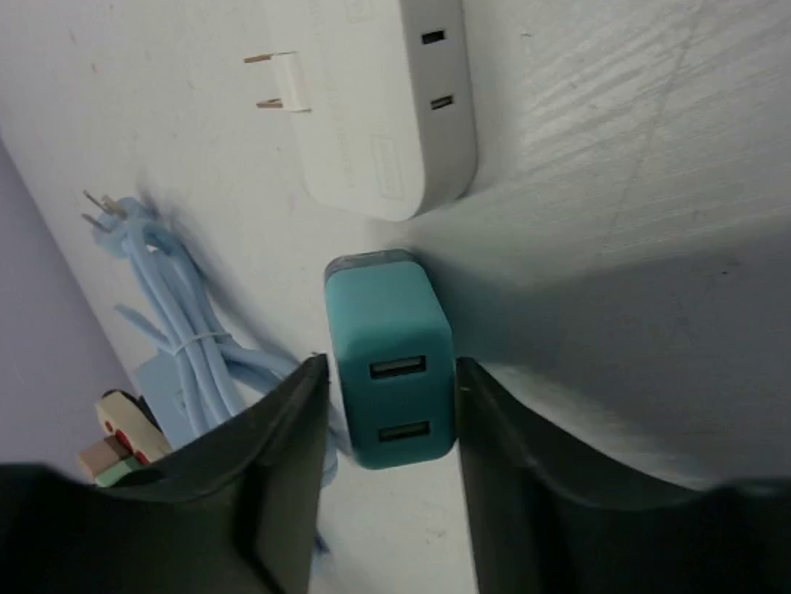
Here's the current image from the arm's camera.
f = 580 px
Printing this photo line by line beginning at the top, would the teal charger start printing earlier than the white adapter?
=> no
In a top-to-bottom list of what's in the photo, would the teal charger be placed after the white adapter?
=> yes
